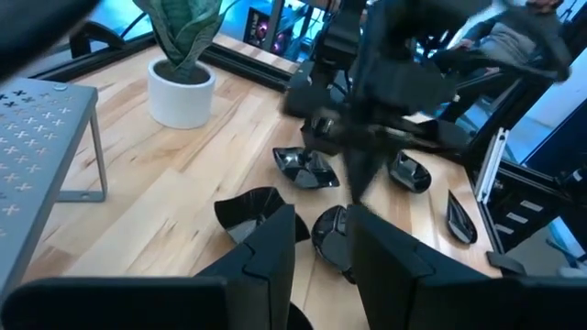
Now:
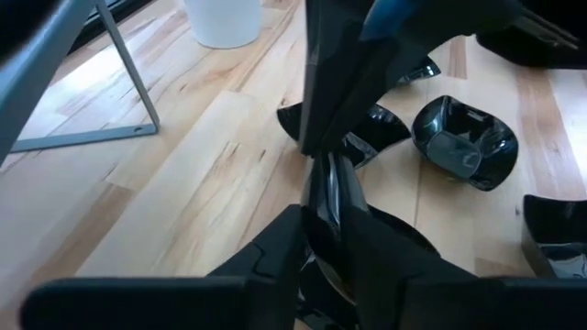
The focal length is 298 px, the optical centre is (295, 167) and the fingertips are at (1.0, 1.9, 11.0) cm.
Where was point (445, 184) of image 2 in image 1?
[329, 277]
